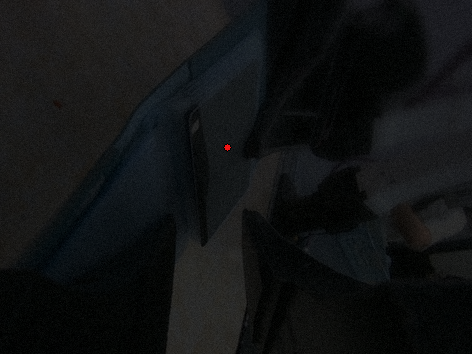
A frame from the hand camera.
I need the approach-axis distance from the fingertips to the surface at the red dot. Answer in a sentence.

Projected onto the approach axis, the distance from the fingertips to the surface at the red dot comes to 1.1 in.

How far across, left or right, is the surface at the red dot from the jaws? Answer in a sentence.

The TCP must translate sideways to align with the surface at the red dot, by 0.3 in to the right.

